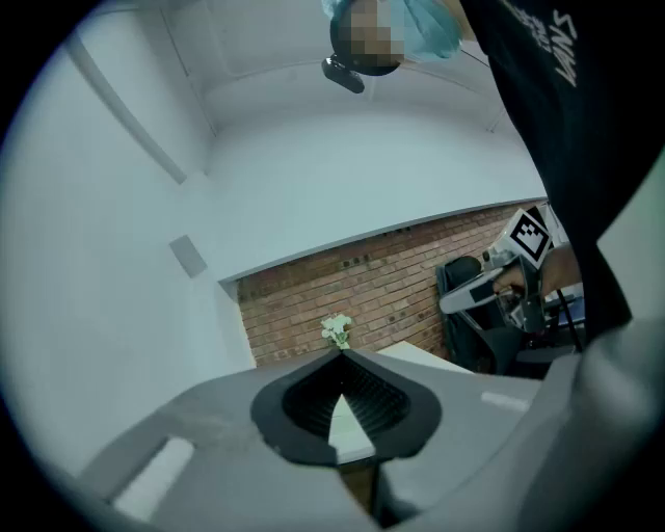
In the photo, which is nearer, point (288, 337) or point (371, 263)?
point (288, 337)

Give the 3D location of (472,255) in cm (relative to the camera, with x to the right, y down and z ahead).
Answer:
(104.8, -12.5, 98.2)

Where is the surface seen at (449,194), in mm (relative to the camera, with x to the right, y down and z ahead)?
(828, -561, 933)

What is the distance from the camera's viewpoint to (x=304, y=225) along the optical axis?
2.754ft

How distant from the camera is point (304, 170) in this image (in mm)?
919

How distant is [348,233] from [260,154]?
938mm

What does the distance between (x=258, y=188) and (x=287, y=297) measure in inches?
28.58

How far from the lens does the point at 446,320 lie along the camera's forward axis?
0.801 metres

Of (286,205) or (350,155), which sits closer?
(286,205)

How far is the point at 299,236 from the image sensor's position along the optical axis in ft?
2.713

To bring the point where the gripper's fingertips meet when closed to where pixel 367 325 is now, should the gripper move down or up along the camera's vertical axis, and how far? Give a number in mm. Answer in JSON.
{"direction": "down", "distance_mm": 265}

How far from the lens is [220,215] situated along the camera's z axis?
83.7 centimetres

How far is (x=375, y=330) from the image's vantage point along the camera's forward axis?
2.855 ft

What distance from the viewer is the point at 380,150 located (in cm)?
99.0

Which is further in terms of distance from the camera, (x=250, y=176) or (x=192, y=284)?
(x=250, y=176)

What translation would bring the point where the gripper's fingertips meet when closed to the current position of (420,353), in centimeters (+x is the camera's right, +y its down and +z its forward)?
(37.3, 32.1, 50.2)

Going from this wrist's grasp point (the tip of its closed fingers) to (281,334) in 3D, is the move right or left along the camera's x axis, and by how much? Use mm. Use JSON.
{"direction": "left", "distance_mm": 332}

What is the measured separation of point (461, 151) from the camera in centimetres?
106.8

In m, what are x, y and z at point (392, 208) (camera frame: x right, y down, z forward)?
(0.340, -0.382, 0.883)

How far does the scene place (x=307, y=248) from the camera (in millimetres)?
816

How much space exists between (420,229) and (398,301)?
1.782ft

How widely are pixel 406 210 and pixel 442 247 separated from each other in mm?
395

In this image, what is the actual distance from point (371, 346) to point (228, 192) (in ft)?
4.433

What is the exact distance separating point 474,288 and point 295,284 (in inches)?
34.27

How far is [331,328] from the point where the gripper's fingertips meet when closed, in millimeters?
700
